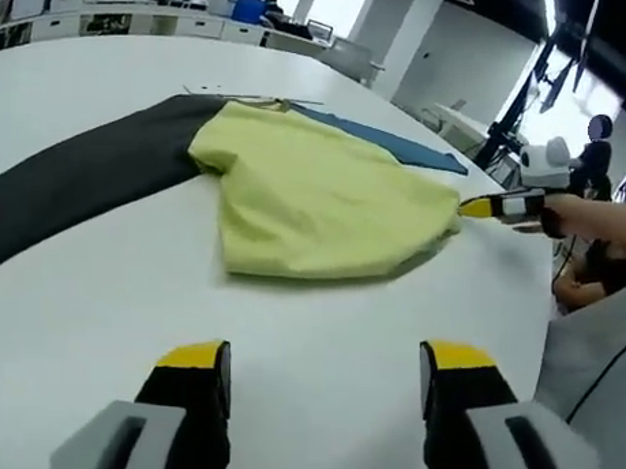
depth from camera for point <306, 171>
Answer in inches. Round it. Point <306, 171> sits about 12 in away.
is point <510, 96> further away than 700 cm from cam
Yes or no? no
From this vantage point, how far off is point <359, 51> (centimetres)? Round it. Around 254 cm.
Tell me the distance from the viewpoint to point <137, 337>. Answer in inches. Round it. The camera is 5 in from point <137, 337>.
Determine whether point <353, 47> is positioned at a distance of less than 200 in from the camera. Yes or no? yes
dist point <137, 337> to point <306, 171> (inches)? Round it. It comes to 9 in.
